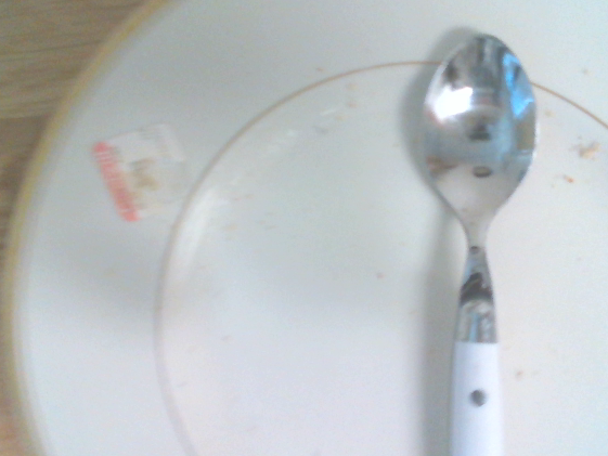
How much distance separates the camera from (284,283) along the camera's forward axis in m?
0.22

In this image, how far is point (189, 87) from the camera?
0.22m

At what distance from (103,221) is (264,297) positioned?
5.9 cm

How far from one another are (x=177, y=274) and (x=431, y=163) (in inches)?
3.60

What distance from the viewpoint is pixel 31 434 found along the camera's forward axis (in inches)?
8.22

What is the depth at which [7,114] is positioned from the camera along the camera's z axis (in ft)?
0.72

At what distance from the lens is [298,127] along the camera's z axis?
21.9 centimetres

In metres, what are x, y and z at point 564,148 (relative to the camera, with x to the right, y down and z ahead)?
(0.085, -0.026, 0.216)

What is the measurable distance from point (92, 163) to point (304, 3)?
88 mm

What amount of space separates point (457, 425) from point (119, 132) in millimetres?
145

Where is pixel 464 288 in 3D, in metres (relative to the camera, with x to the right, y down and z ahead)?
(0.052, 0.020, 0.213)

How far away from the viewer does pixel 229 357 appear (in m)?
0.22

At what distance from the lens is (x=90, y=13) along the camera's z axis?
8.55 inches

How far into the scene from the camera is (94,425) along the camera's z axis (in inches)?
8.27

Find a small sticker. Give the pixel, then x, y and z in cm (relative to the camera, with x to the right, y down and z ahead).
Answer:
(143, 173), at (-5.3, -1.8, 21.7)

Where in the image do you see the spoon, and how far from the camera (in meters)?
[478,173], 0.213 meters
